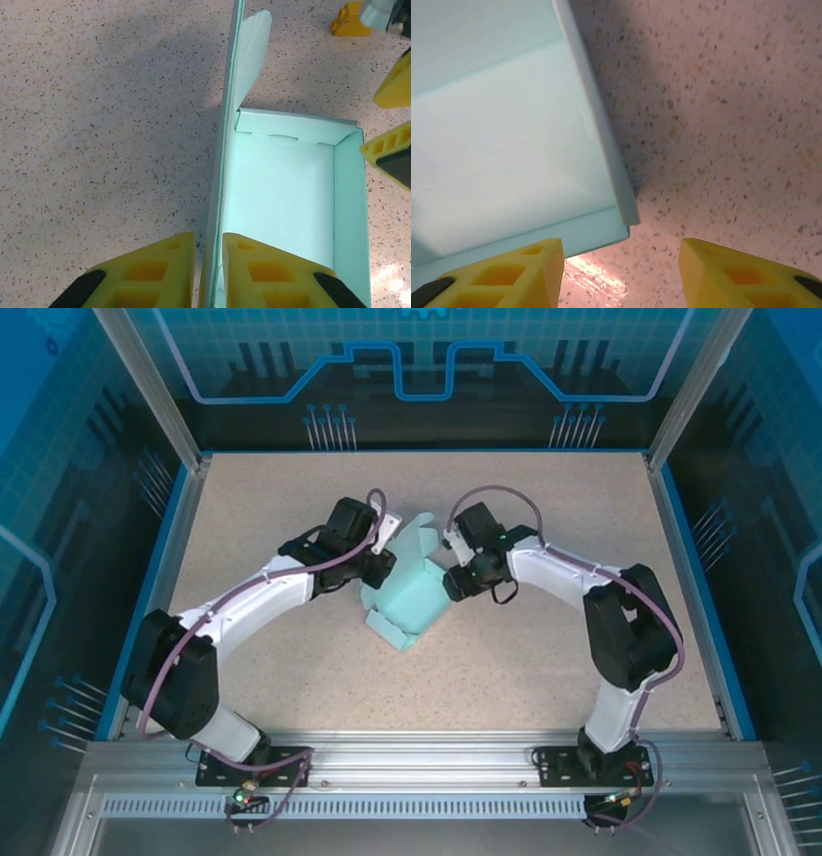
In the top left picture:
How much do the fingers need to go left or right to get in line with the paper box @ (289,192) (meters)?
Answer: Right: 0.074 m.
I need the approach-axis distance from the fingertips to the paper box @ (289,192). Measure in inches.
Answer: 4.9 in.
